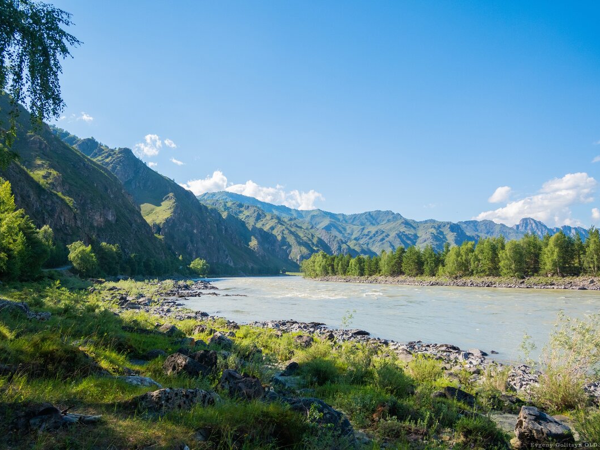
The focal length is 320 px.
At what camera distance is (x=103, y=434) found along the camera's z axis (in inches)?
187

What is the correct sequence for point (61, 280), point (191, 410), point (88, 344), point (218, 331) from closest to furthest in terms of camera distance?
point (191, 410) < point (88, 344) < point (218, 331) < point (61, 280)

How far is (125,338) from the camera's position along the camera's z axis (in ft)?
44.3

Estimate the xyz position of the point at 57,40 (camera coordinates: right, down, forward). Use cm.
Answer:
(-842, -638, 1057)

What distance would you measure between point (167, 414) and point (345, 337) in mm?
19122

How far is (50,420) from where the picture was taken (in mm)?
4782

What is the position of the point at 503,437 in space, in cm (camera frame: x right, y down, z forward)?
(480, 505, 777)

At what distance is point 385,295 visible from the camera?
62.4 m

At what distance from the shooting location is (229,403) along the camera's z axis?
22.0 feet

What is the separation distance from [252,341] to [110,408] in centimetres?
1373

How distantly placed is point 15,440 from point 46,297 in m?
24.3

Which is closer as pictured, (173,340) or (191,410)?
(191,410)

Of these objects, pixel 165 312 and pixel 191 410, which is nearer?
pixel 191 410

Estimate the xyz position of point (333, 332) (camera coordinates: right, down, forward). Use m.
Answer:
(2.64, 8.72, 25.90)

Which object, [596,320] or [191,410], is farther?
[596,320]

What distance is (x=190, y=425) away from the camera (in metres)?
5.48

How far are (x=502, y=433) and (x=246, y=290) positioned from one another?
237ft

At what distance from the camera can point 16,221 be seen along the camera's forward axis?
36.5m

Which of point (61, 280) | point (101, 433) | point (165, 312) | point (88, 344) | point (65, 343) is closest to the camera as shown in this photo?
point (101, 433)

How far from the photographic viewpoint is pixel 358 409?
349 inches

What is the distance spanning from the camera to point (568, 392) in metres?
10.9

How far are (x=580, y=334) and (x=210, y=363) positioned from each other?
13.2m

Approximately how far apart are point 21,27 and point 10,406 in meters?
11.1
